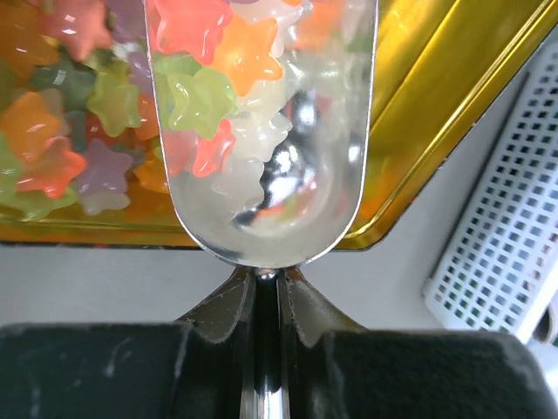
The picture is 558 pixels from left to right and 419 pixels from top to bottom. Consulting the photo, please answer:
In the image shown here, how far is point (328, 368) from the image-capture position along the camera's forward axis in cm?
3.2

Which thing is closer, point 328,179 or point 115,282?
point 328,179

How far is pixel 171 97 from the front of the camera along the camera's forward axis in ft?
0.316

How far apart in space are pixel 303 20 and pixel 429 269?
1.056 feet

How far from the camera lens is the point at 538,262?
26.1 cm

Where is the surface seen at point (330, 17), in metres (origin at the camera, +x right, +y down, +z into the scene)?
(0.014, -0.052, 0.091)

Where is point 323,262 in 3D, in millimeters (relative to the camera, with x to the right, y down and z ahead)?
(35, 39, 265)

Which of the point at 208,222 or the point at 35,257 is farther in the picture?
the point at 35,257

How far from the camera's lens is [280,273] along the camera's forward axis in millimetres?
112

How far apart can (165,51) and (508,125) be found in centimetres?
33.6

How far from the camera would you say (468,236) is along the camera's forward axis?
12.79 inches

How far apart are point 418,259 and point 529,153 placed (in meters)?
0.133

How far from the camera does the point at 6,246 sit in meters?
0.152

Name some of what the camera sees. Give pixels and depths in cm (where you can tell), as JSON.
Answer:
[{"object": "gold tin", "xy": [436, 86]}, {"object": "metal scoop", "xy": [288, 200], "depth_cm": 10.5}, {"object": "candies", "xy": [71, 139]}]

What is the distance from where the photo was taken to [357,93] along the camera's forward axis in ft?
0.321

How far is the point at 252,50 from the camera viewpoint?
9.4cm

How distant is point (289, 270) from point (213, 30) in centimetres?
7.6
